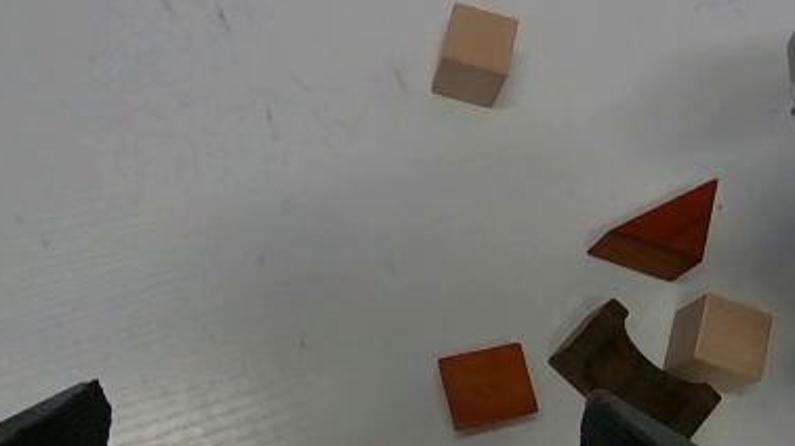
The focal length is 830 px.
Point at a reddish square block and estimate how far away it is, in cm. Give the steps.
Location: (488, 386)
Edge pixels: (444, 398), (530, 379)
Size in the image = √((530 - 444)² + (398 - 379)²) = 88 px
True size ≈ 3.7 cm
Distance from the camera = focal length · true size / size in the image = 830 · 3.7 / 88 = 34.9 cm
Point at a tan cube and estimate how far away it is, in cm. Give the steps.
Location: (720, 337)
Edge pixels: (671, 327), (764, 359)
Size in the image = √((764 - 671)² + (359 - 327)²) = 98 px
True size ≈ 4.0 cm
Distance from the camera = focal length · true size / size in the image = 830 · 4.0 / 98 = 33.9 cm
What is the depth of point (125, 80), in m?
0.37
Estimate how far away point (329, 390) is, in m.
0.34
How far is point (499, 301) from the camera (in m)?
0.36
